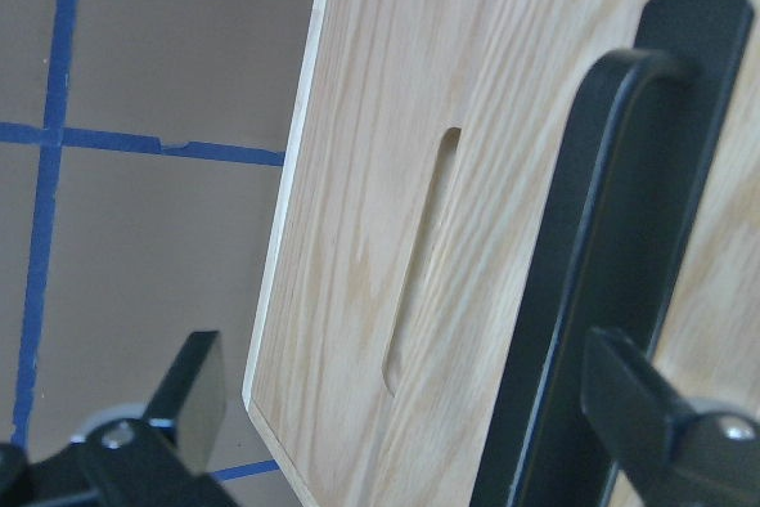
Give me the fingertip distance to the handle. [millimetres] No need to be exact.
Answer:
54 mm
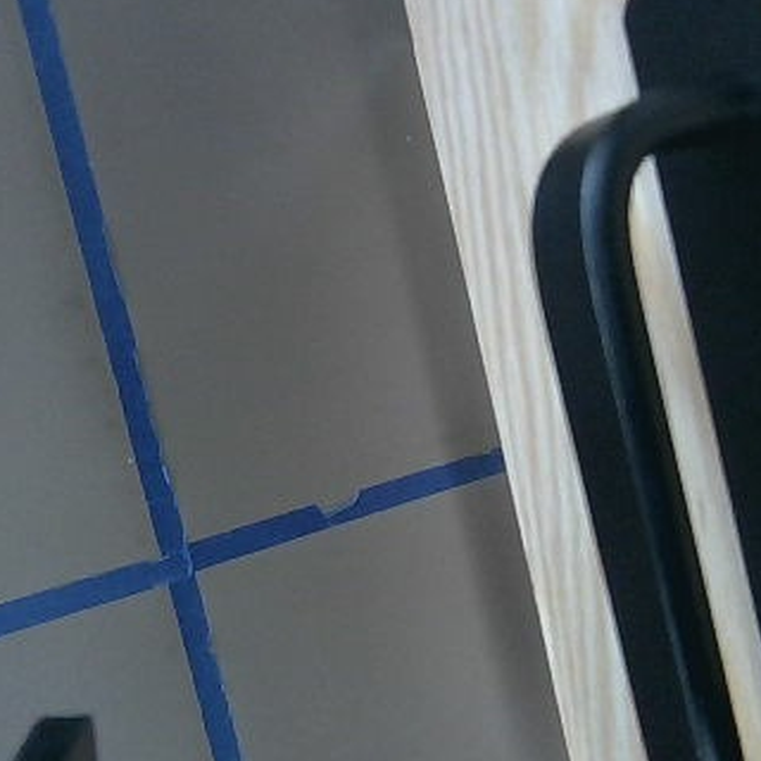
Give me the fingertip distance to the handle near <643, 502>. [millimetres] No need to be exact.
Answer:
47 mm
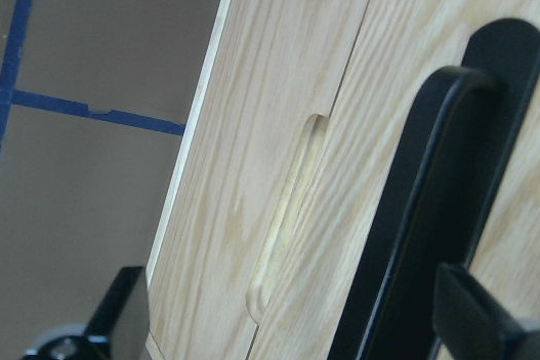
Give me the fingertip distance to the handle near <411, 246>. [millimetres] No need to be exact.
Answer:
40 mm
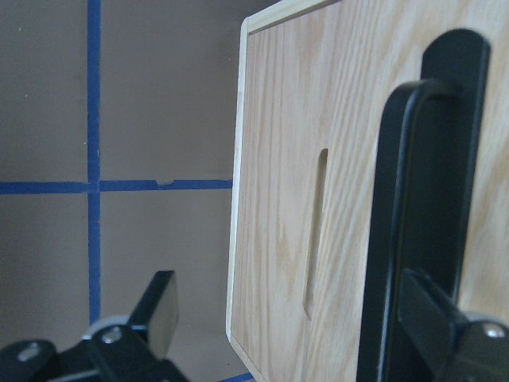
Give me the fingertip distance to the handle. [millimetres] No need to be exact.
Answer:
61 mm
